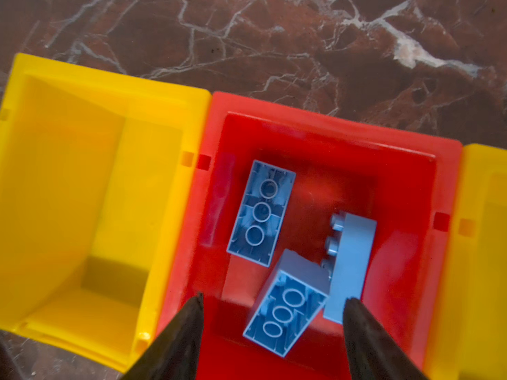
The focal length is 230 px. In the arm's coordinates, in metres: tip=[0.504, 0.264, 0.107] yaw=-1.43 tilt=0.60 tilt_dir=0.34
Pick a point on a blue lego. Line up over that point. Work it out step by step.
Blue lego: pixel (261, 213)
Where the gripper would land: (278, 275)
Error right in the image ≈ -0.013 m
Error up in the image ≈ 0.034 m
Image right, in the arm's axes = (cos(yaw), sin(yaw)) = (cos(-1.43), sin(-1.43)) = (0.140, -0.990)
Image up, in the arm's axes = (-sin(yaw), cos(yaw)) = (0.990, 0.140)
Move = error right · image right + error up · image up = -0.013 · (0.140, -0.990) + 0.034 · (0.990, 0.140) = (0.032, 0.018) m
Target = tip + move = (0.504, 0.264) + (0.032, 0.018) = (0.536, 0.282) m
Length of the move = √(0.032² + 0.018²) = 0.037 m
Lined up to begin with (within 0.02 m)? 0.037 ≥ 0.02, so no
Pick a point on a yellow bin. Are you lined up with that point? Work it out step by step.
Yellow bin: pixel (77, 210)
Where the gripper would land: (278, 275)
Error right in the image ≈ -0.159 m
Error up in the image ≈ 0.037 m
Image right, in the arm's axes = (cos(yaw), sin(yaw)) = (cos(-1.43), sin(-1.43)) = (0.140, -0.990)
Image up, in the arm's axes = (-sin(yaw), cos(yaw)) = (0.990, 0.140)
Move = error right · image right + error up · image up = -0.159 · (0.140, -0.990) + 0.037 · (0.990, 0.140) = (0.014, 0.163) m
Target = tip + move = (0.504, 0.264) + (0.014, 0.163) = (0.518, 0.427) m
Length of the move = √(0.014² + 0.163²) = 0.164 m
Lined up (within 0.02 m)? 0.164 ≥ 0.02, so no
